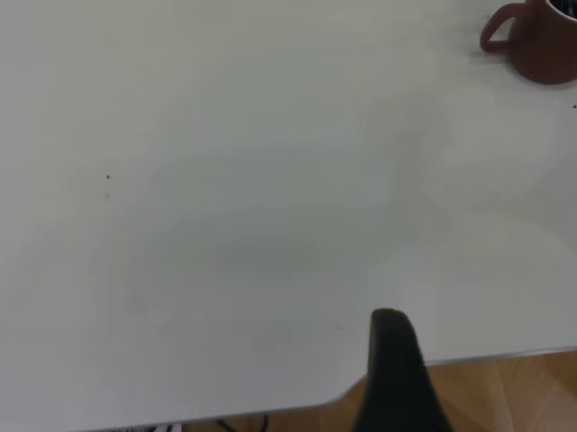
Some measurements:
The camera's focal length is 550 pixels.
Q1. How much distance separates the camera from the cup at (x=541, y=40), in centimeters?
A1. 53.5 centimeters.

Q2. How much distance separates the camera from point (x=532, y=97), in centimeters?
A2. 58.1 centimeters.

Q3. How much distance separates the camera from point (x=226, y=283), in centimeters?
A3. 49.0 centimeters.

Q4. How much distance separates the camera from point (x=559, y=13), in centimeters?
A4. 49.8 centimeters.

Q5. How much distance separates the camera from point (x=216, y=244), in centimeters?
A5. 50.8 centimeters.

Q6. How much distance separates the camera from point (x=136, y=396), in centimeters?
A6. 44.8 centimeters.

